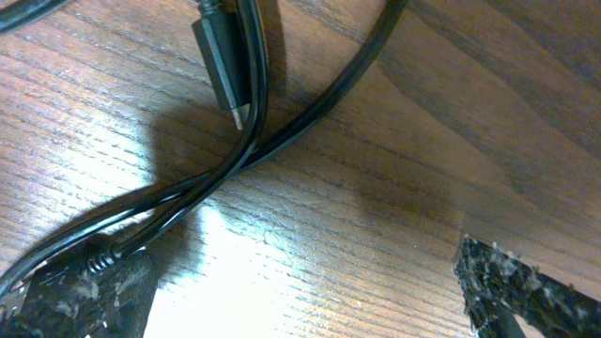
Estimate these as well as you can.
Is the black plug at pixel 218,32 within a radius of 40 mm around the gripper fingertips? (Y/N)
N.
